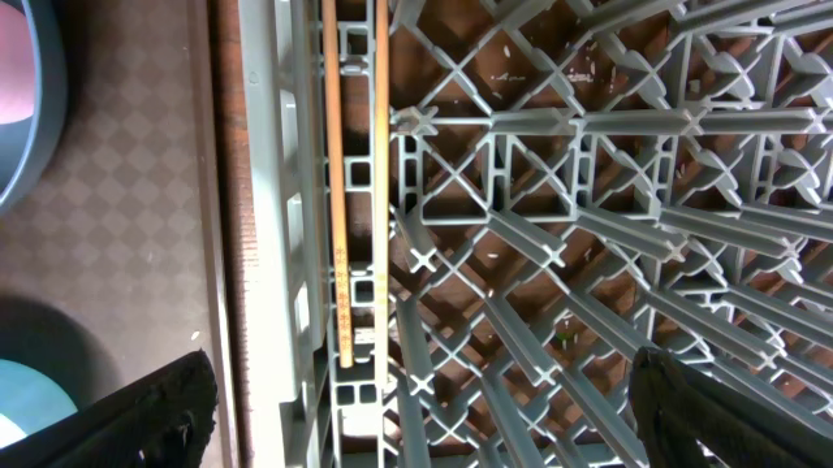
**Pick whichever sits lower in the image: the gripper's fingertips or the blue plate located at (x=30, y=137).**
The gripper's fingertips are lower in the image.

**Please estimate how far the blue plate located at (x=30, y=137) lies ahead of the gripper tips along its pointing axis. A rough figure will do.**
10 cm in the pointing direction.

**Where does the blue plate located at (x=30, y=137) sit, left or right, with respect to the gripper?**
Easy: left.

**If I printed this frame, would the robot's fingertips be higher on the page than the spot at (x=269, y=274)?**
No.

